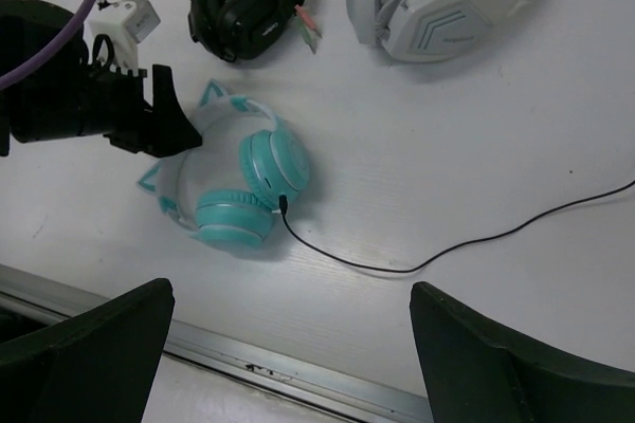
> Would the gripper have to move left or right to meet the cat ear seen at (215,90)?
Pretty sure it's left.
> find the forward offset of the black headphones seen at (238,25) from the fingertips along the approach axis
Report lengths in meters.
The black headphones seen at (238,25) is 0.417 m ahead.
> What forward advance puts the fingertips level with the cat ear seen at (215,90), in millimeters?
397 mm along the approach axis.
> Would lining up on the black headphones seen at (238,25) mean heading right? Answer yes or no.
no
